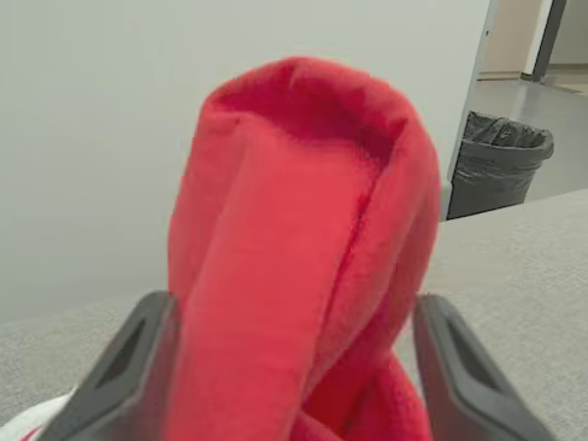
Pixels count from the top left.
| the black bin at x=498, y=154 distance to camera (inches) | 43.7 |
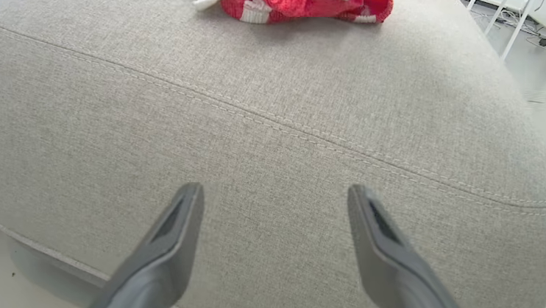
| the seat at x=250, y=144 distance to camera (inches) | 9.6 |
